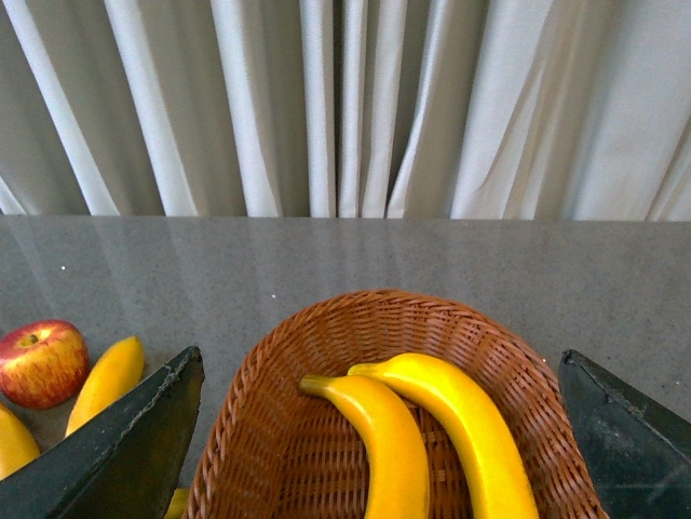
Could you estimate how far the apple is from the camera?
Answer: The apple has a depth from the camera of 0.357 metres.
What is the two-direction offset between the gripper axis and the thicker banana at (x=116, y=373)?
Answer: The end effector points straight at the thicker banana at (x=116, y=373) after shifting 0.203 metres to the left and 0.192 metres down.
Which way must you shift to be aligned with the apple: left or right?
Answer: The apple lies to the gripper's left.
The thicker banana at (x=116, y=373) — depth?
Answer: The photo places the thicker banana at (x=116, y=373) at a depth of 0.362 metres.
